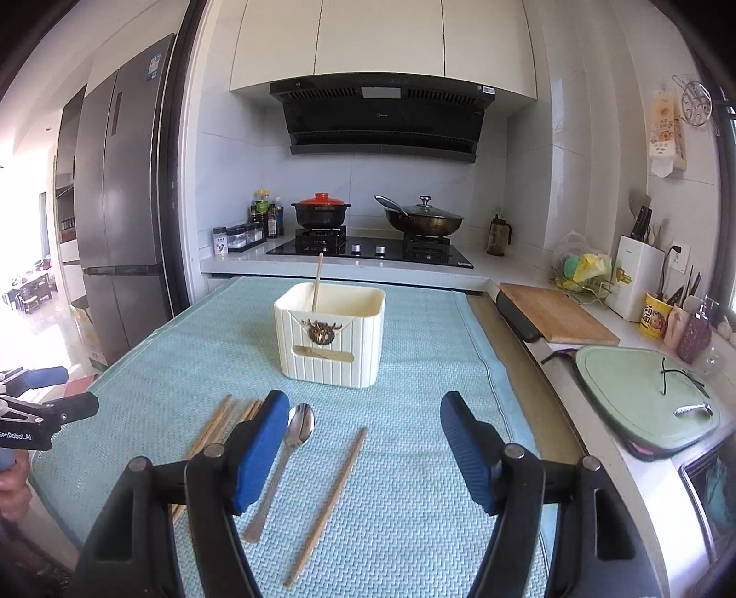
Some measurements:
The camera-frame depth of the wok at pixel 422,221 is 944mm.
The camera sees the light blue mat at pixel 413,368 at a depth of 478mm.
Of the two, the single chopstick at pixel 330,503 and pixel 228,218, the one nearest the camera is the single chopstick at pixel 330,503.
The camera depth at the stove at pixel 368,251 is 1010mm.
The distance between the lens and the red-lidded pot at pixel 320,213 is 1032mm.
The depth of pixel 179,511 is 199mm.
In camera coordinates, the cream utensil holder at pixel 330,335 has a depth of 391mm.
